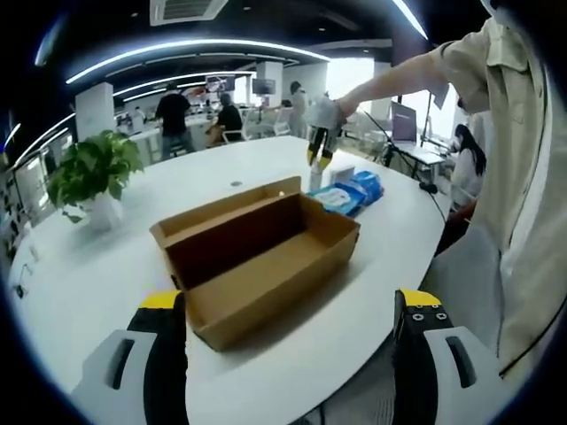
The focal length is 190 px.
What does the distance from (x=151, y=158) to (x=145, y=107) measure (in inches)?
142.60

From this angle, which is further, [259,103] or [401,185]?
[259,103]

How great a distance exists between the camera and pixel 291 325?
24.1 cm

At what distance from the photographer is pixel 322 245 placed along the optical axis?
38.6 cm

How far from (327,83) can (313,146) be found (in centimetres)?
562.8

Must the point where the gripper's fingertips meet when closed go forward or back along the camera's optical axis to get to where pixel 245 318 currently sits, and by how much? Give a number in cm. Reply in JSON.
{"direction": "forward", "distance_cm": 6.7}

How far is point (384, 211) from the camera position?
0.51m

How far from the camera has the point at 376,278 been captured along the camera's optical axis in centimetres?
31.3

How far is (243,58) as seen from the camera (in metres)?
4.34

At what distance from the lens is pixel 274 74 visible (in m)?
5.01

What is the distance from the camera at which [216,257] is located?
310 millimetres

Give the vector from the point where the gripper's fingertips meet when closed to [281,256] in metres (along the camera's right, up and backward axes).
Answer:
(-0.015, -0.038, -0.233)

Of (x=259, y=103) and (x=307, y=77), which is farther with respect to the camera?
(x=307, y=77)

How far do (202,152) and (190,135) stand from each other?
6.484ft

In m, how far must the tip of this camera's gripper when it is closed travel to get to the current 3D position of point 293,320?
0.17

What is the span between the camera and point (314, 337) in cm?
22.3

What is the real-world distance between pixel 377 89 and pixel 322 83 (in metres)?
5.74

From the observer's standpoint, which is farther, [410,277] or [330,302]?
[410,277]

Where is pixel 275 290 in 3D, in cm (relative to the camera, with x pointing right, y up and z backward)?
(-1.7, -9.4, -20.5)

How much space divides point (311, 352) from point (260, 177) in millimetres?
580

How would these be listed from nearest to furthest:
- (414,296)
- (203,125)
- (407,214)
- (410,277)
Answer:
(414,296) → (410,277) → (407,214) → (203,125)

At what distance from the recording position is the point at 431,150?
1.40 m

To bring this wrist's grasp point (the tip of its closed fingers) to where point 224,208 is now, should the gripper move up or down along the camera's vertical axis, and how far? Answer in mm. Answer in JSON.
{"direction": "up", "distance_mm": 56}

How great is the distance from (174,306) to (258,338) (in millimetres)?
191

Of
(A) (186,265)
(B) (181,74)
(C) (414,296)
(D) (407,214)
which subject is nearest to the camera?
(C) (414,296)

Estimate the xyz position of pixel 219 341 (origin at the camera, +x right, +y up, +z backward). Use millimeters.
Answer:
(-88, -162, -179)

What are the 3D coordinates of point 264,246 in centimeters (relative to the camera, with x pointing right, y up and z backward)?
(-5.3, -7.3, -37.7)
